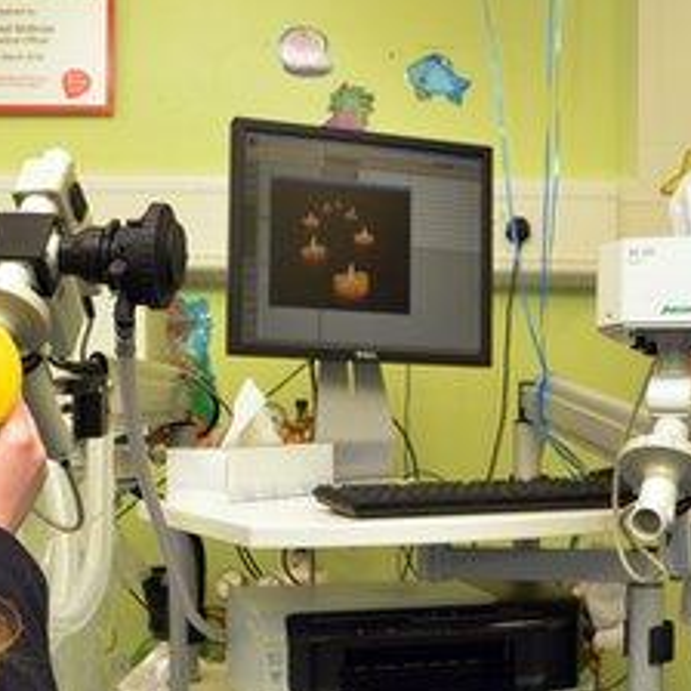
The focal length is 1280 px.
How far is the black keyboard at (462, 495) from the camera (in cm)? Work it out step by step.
Opposite edges: (321, 503), (612, 485)
True size ≈ 30.8 cm
Size in pixels = sqrt((612 - 321)^2 + (503 - 485)^2) = 292 px
Distance from the camera = focal length * true size / size in pixels = 1280 * 30.8 / 292 = 135.0 cm
